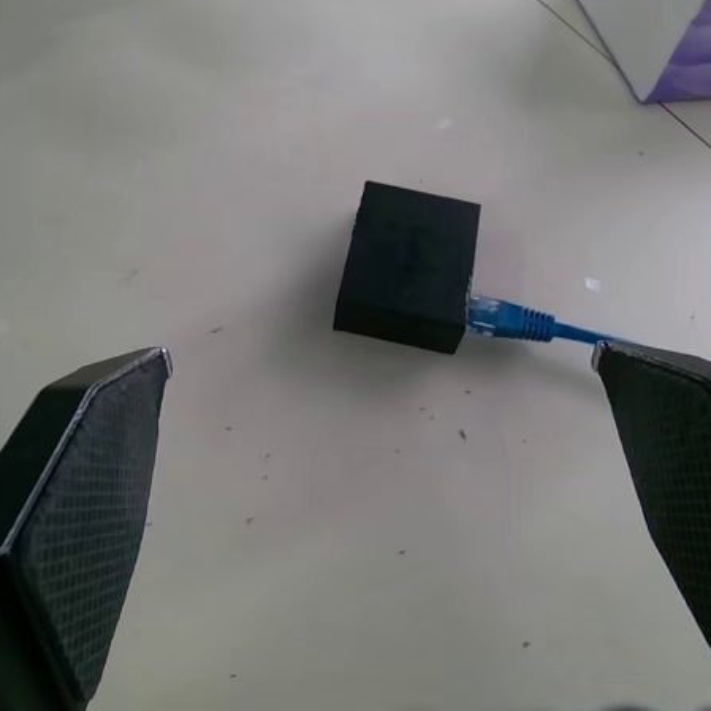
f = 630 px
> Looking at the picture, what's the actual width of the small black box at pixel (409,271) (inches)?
Just about 1.7 inches.
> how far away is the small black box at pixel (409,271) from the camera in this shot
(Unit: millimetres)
I'd estimate 211 millimetres.
